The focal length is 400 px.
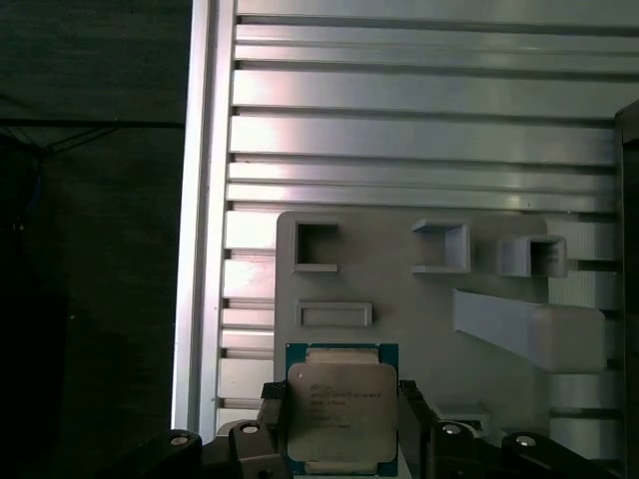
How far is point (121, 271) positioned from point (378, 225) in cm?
105.4

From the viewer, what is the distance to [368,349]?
0.168 metres

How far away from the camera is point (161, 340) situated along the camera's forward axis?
1146 millimetres

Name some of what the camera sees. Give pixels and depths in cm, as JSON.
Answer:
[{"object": "slatted metal desk", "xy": [399, 130], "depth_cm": 32.8}, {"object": "grey fixture", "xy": [399, 289], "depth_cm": 31.4}, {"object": "cpu", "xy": [342, 411], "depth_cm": 15.1}, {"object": "thick post", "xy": [529, 329], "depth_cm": 18.7}]

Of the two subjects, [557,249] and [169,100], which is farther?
[169,100]

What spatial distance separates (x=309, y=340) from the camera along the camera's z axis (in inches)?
12.02

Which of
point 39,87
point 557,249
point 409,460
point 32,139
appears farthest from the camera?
point 39,87

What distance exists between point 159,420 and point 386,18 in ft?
3.896

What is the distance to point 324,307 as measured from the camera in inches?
11.92

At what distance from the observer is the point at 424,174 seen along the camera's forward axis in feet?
1.071

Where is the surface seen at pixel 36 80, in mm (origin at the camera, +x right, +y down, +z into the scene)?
(-870, -506, 1212)

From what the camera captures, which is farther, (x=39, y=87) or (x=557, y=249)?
(x=39, y=87)

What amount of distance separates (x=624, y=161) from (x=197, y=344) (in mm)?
371

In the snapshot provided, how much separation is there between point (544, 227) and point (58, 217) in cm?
128.5

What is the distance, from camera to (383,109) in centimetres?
32.9

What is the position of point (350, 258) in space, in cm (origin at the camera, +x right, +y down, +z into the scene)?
(2.7, 1.2, 31.6)

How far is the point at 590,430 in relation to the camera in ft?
1.027

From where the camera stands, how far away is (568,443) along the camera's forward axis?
313 millimetres
